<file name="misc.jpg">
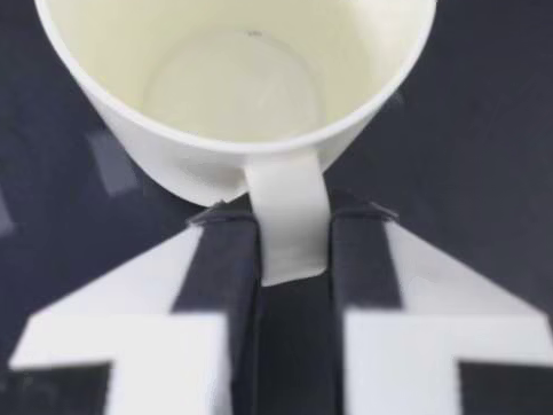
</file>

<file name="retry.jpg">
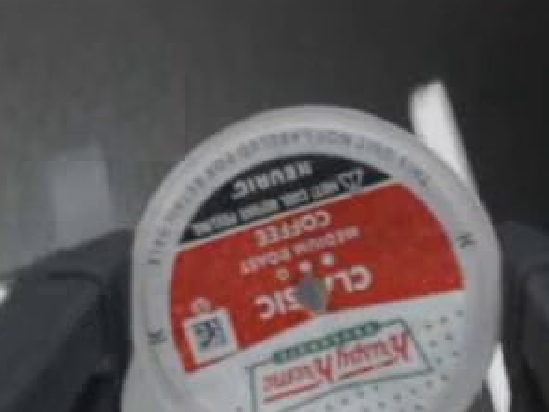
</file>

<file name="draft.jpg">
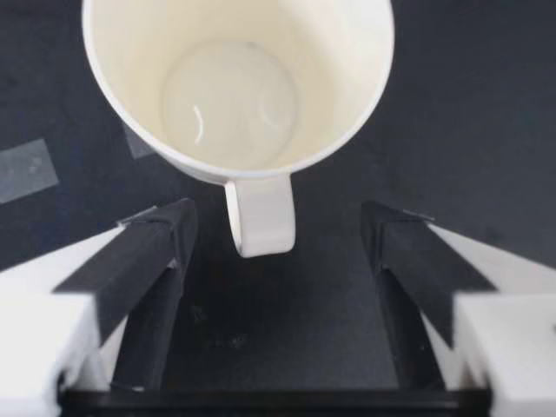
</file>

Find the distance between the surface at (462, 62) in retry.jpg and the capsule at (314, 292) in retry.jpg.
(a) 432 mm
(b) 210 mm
(b)
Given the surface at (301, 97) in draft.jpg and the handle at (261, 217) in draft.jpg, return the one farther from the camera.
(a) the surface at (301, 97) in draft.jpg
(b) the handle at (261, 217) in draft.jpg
(a)
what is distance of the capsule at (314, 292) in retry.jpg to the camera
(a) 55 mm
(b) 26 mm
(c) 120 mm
(c)
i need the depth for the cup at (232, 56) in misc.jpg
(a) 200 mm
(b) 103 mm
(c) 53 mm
(a)
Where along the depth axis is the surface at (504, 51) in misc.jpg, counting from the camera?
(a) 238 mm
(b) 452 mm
(a)
